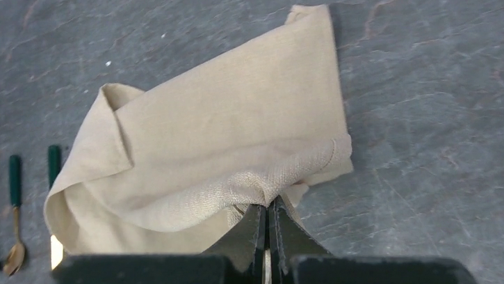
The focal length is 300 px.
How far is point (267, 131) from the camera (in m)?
0.35
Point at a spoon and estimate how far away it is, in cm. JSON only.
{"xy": [15, 188], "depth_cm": 46.6}
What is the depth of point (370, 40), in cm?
32.8
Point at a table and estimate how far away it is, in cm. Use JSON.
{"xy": [430, 138], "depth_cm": 30.1}
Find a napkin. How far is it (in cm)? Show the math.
Position in the image: (215, 145)
Endpoints: (43, 214), (340, 90)
Apparent size = sqrt((340 - 43)**2 + (214 - 90)**2) = 322 px
True size ~ 40.8 cm
Distance from the camera = focal length * true size / apparent size = 300 * 40.8 / 322 = 38.0 cm
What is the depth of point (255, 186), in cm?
14.1
